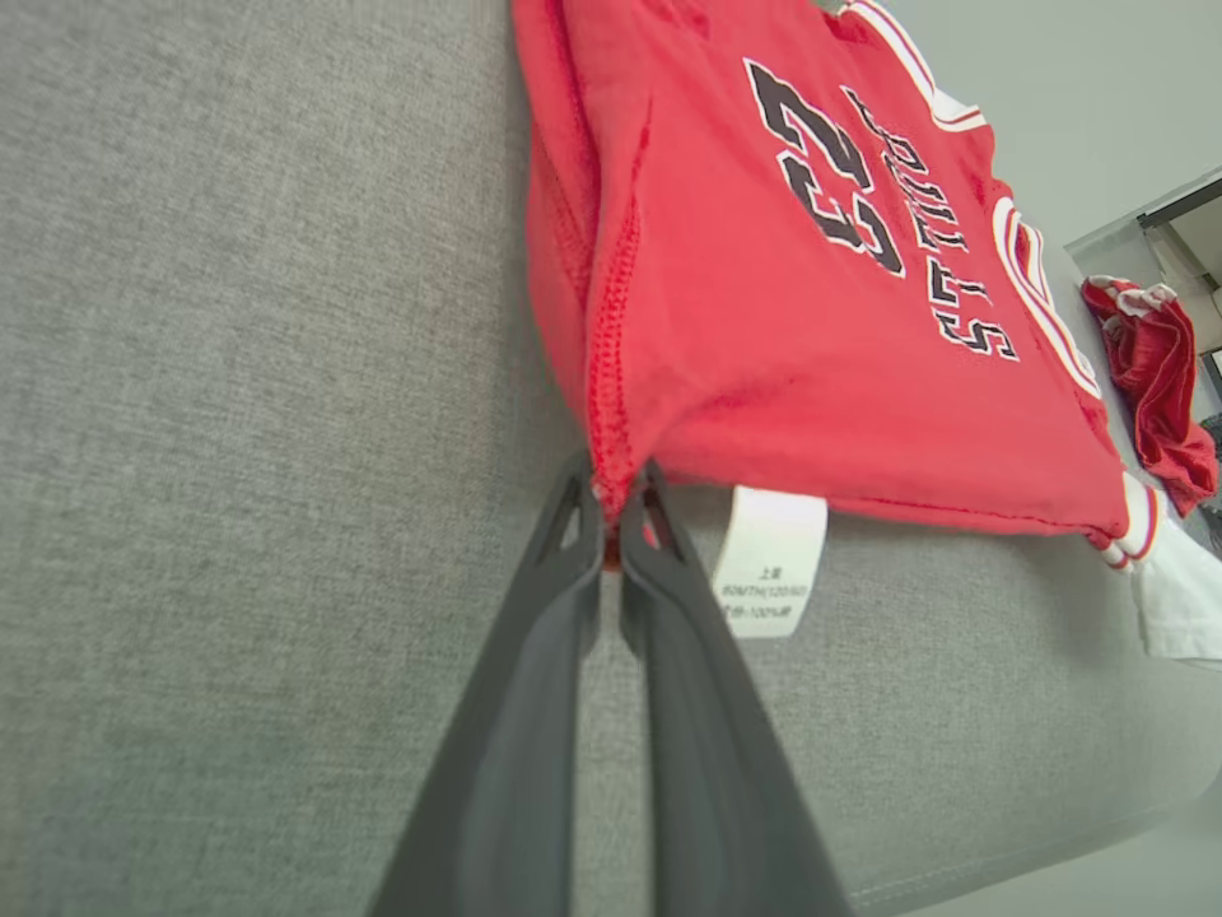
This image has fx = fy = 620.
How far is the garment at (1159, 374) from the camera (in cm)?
49.9
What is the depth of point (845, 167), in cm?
28.7
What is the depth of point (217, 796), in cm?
10.7
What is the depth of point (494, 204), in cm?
16.5
